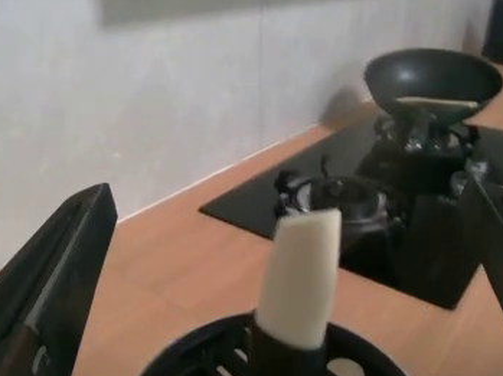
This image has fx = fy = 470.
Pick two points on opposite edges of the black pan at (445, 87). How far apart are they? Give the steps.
Actual size ≈ 25.5 cm
Edges: (369, 87), (500, 87)
Apparent size = 500 − 369 = 131 px
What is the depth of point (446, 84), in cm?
102.1
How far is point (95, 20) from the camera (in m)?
0.61
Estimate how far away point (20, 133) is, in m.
0.58
